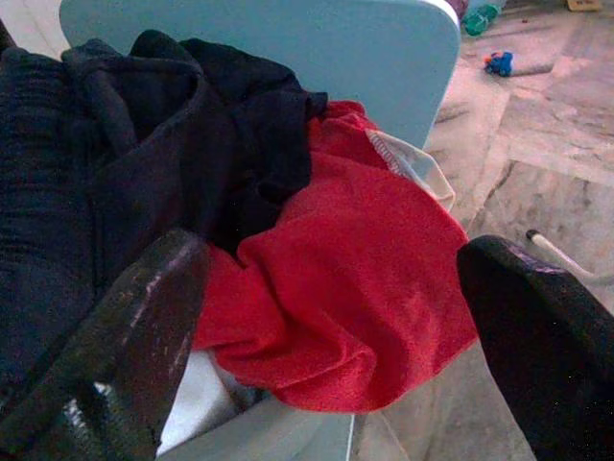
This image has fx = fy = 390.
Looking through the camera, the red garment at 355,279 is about 16.3cm away.
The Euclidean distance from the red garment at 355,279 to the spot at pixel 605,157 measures 121.8cm.
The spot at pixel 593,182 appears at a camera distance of 100.6cm.
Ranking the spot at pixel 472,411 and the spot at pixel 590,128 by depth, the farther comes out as the spot at pixel 590,128.
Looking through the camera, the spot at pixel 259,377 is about 14.9cm away.
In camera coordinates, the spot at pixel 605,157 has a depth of 105.8cm.
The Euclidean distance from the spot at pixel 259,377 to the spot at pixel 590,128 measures 135.3cm.
